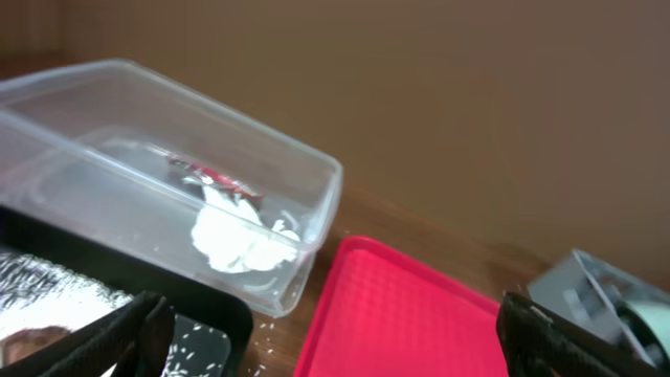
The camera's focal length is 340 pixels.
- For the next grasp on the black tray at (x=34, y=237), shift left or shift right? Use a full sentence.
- To bring the tool in line with the black tray at (x=34, y=237), nudge it left.
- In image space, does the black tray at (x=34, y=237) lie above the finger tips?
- Yes.
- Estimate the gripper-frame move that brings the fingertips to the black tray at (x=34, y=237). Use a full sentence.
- Move 254 millimeters to the left, 89 millimeters down and 165 millimeters forward.
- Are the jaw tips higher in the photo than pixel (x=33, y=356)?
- Yes.
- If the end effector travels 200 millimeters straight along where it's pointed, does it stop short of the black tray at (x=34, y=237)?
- No
